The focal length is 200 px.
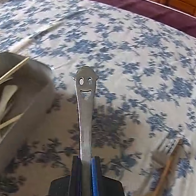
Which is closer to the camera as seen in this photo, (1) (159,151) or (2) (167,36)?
(1) (159,151)

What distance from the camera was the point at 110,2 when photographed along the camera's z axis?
0.948 m

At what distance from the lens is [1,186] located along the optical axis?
216 millimetres

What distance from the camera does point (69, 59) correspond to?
1.310 ft

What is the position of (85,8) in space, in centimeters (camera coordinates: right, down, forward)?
(-3.5, -28.1, 58.7)

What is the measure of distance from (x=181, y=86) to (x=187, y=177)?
0.655 ft

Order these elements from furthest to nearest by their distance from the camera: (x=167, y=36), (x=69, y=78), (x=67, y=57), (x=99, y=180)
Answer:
(x=167, y=36) > (x=67, y=57) > (x=69, y=78) > (x=99, y=180)

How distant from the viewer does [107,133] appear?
296mm

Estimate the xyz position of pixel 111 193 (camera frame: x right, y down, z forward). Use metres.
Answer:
(0.007, 0.045, 0.088)

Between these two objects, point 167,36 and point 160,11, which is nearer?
point 167,36

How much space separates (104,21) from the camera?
0.541 meters

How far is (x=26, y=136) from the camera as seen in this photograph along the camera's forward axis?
0.866 ft

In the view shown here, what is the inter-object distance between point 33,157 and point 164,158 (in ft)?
0.621

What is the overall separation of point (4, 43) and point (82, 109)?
1.208 feet

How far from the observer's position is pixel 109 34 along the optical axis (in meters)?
0.492

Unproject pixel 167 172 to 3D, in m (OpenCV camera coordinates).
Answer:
(0.102, 0.105, 0.263)

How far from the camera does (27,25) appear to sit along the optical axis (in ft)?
1.575

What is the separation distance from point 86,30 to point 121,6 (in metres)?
0.549

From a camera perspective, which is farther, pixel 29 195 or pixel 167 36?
pixel 167 36

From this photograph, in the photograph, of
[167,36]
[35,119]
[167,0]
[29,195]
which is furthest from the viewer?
[167,0]

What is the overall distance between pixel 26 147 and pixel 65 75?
15.8 cm

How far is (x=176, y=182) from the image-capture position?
0.254 m
